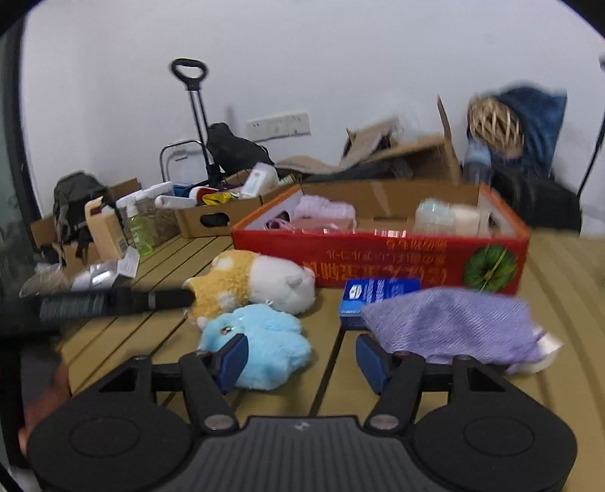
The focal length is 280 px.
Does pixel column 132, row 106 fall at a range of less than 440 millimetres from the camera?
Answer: no
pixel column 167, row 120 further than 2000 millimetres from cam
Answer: no
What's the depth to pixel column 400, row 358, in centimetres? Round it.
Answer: 9 centimetres
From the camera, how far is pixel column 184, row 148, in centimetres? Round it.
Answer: 113 centimetres
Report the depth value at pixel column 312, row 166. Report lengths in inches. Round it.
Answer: 24 inches
